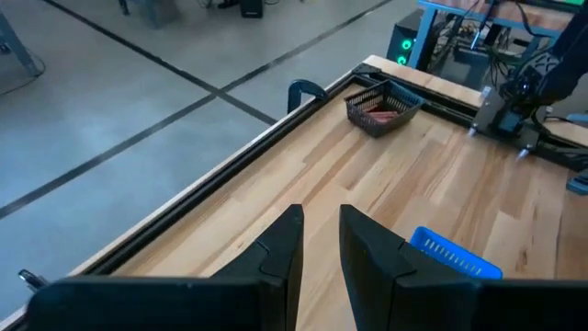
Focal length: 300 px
farther from camera (the blue basket at pixel (x=439, y=248) vs the dark basket at pixel (x=387, y=96)) ... the dark basket
breadth of the dark basket at pixel (x=387, y=96) ... 16.2 cm
the black frame rail at pixel (x=564, y=152) observed depth ... 59.1 cm
Euclidean distance the blue basket at pixel (x=439, y=248) to the black frame rail at pixel (x=564, y=152) ... 41.0 cm
